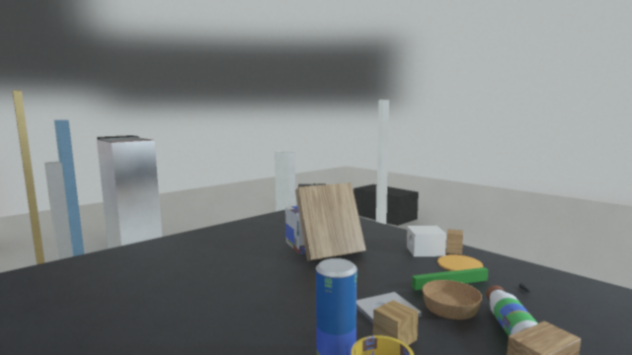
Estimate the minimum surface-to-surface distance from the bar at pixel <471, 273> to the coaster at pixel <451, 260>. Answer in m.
0.024
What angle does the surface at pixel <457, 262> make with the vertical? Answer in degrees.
90
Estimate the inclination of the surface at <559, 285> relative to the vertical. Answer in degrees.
90
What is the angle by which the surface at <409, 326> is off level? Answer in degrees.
90
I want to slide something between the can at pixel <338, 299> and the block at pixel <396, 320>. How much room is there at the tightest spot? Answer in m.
0.047
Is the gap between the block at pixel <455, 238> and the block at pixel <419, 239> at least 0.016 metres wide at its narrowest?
No.
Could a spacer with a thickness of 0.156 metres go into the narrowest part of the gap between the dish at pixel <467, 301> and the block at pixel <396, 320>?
No.
